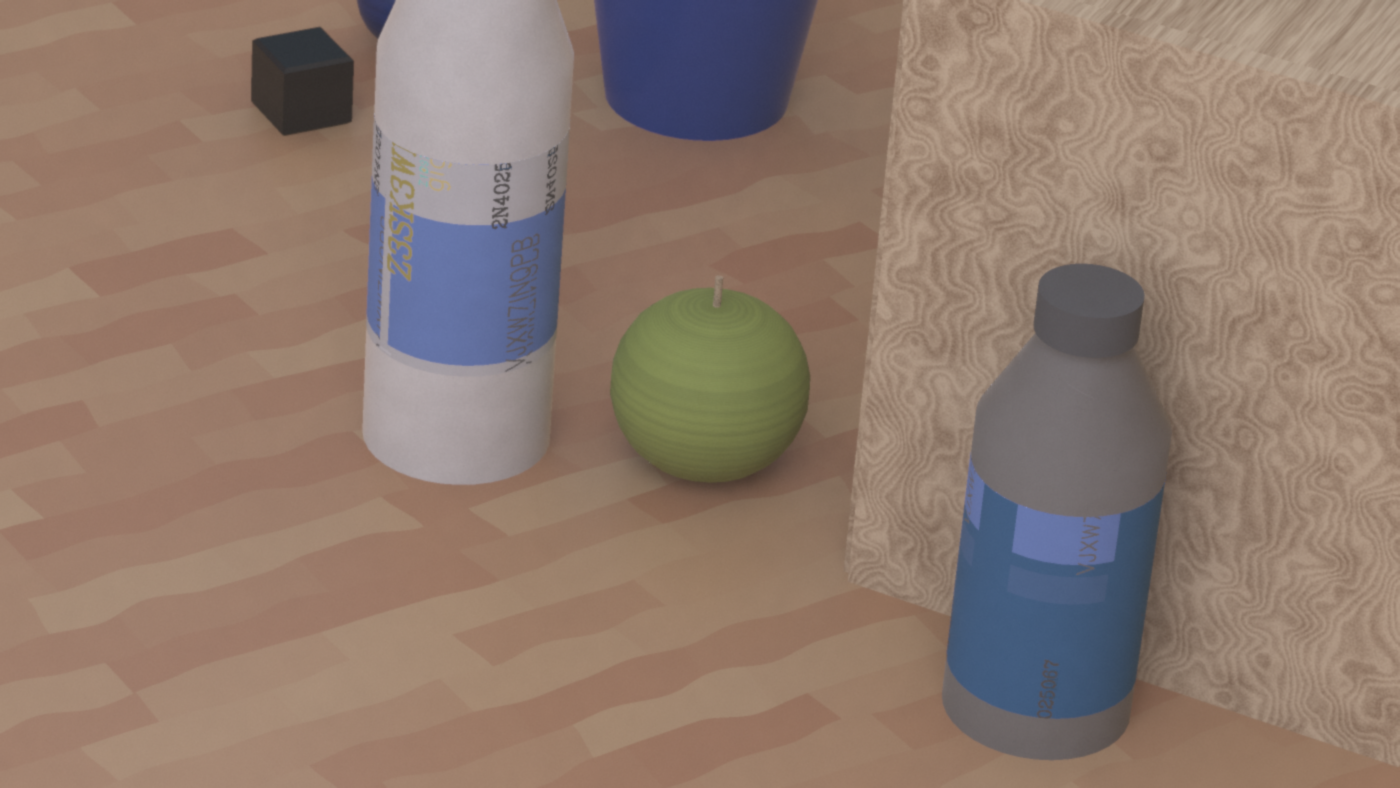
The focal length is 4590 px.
the block at (x=302, y=81) → the spot at pixel (x=859, y=319) length = 0.22 meters
the spot at pixel (x=870, y=219) vs the bottle at (x=1059, y=528) nearer camera = the bottle at (x=1059, y=528)
the block at (x=302, y=81) compared to the spot at pixel (x=889, y=736), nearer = the spot at pixel (x=889, y=736)
point-to-point distance the bottle at (x=1059, y=528)–the spot at pixel (x=369, y=274) = 0.26 meters
